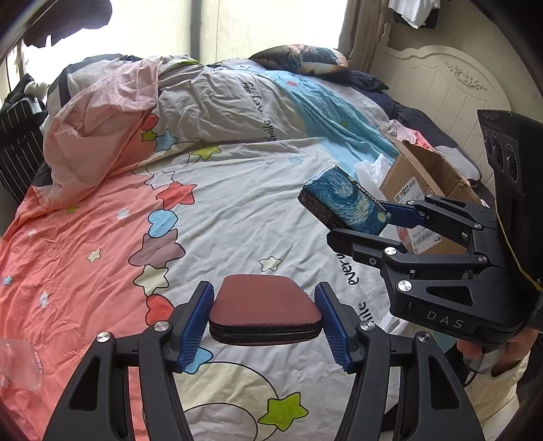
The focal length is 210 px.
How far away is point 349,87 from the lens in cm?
64.5

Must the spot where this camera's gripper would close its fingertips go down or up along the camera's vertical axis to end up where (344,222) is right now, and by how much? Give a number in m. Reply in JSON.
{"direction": "up", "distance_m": 0.041}

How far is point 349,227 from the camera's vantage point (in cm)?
13.0

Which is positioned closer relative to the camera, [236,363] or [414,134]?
[236,363]

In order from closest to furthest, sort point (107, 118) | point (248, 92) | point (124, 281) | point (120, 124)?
point (124, 281)
point (107, 118)
point (120, 124)
point (248, 92)

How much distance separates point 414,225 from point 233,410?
0.280 m

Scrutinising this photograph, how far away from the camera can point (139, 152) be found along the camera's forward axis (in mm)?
406

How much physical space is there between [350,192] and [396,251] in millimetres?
59

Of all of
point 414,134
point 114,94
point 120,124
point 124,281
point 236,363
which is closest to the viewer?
point 236,363

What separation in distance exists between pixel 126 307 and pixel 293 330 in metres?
0.268

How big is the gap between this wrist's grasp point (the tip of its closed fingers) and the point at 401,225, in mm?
118

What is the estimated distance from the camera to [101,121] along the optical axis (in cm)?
31.0

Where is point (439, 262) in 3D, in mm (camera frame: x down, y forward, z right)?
(15, 79, 92)

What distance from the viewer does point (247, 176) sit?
0.419 meters

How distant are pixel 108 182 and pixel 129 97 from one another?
21.0 centimetres

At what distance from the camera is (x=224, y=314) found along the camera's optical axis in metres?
0.097

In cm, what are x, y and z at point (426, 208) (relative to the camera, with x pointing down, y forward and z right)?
(-1.9, 12.5, 12.6)

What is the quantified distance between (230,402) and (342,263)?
266 millimetres

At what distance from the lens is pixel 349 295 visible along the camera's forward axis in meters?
0.289

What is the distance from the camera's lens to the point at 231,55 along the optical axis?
92.8cm

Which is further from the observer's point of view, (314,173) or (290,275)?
(314,173)

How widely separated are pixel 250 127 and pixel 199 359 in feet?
1.588

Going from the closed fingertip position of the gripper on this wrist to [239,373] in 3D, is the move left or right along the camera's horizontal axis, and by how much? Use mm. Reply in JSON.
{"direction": "left", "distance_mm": 30}

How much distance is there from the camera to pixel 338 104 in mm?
552

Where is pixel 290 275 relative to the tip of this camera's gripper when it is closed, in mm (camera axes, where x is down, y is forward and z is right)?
(28, 170, 39)

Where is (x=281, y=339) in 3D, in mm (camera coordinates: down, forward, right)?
(51, 91, 9)

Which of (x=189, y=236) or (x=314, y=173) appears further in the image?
(x=314, y=173)
